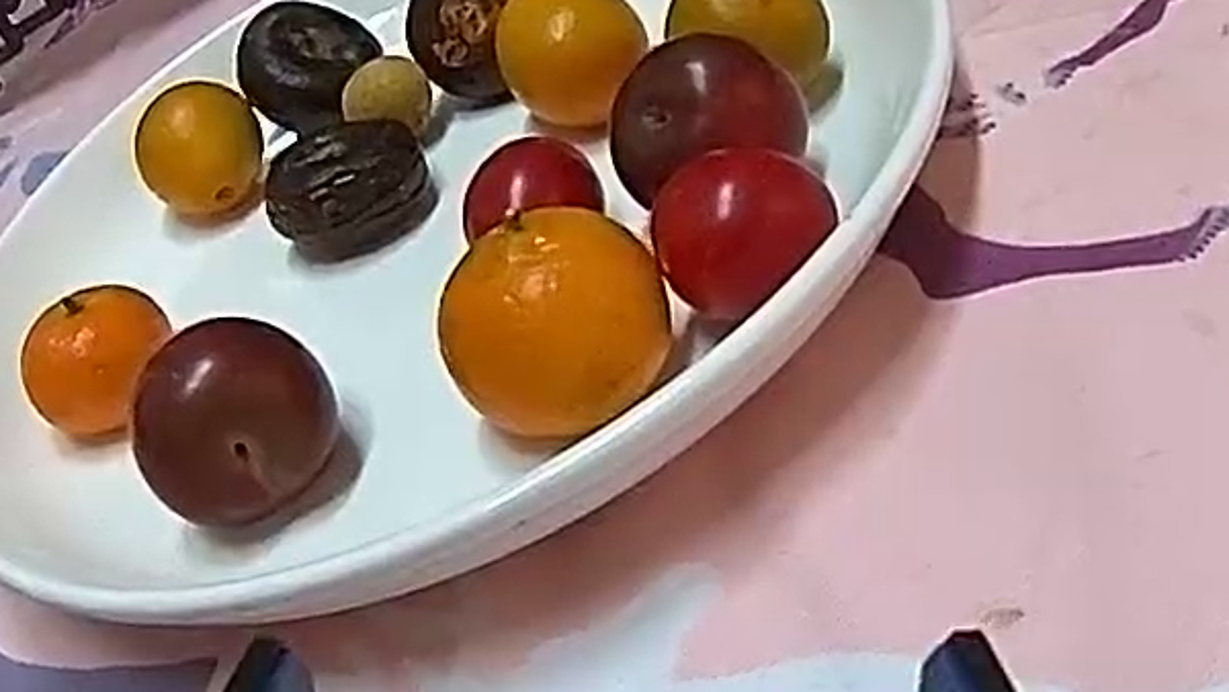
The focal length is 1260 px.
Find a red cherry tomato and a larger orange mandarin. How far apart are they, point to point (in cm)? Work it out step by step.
Red cherry tomato: pixel (740, 220), depth ~ 21.0 cm
Larger orange mandarin: pixel (558, 322), depth ~ 20.9 cm
Offset across the image ~ 3.5 cm
Depth offset = 21.0 - 20.9 = 0.1 cm
Distance = sqrt(offset across the image**2 + depth offset**2) = sqrt(3.5**2 + 0.1**2) = 3.5 cm
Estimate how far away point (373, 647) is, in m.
0.22
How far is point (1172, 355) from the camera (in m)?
0.20
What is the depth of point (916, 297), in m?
0.23
